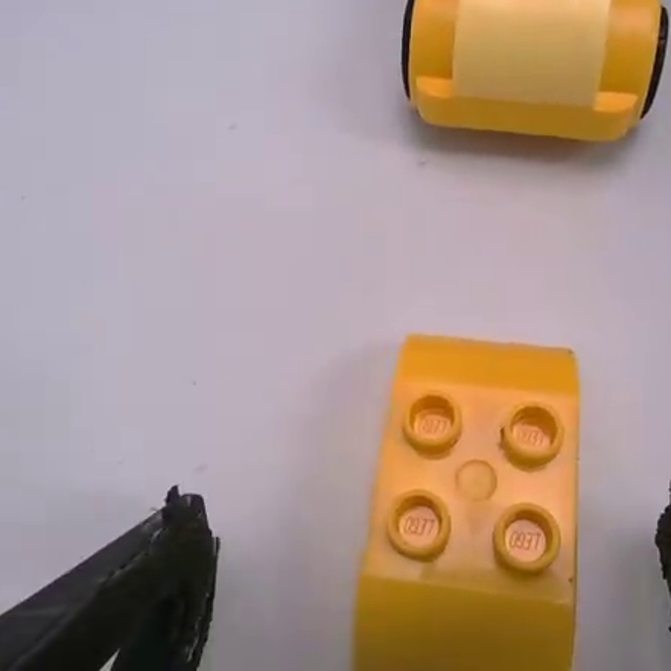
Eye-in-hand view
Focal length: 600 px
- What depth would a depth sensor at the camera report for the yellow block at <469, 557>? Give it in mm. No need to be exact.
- Close to 85 mm.
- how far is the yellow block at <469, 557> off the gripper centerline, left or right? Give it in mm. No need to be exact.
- Should be 6 mm right.
